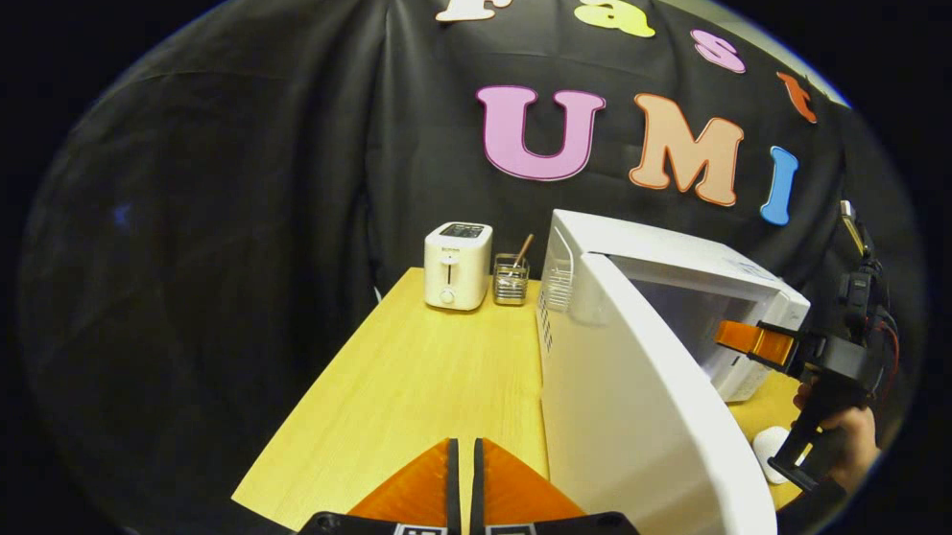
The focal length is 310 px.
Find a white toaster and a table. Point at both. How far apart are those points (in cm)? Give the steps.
White toaster: pixel (458, 264), depth: about 58.0 cm
Table: pixel (419, 382), depth: about 43.5 cm
Offset in the image plane: about 22.7 cm
Depth offset = 58.0 - 43.5 = 14.5 cm
Total distance = sqrt(offset in the image plane^2 + depth offset^2) = sqrt(22.7^2 + 14.5^2) = 26.9 cm
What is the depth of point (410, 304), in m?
0.645
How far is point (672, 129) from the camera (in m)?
0.492
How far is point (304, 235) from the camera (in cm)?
61.7
